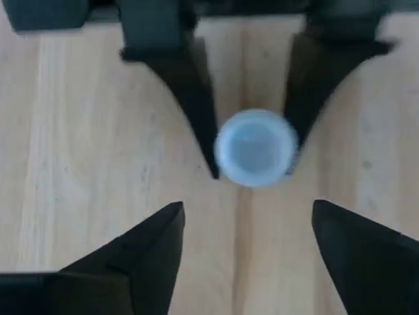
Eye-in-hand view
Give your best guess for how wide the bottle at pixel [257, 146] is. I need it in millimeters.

33

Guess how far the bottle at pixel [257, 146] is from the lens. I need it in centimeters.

12

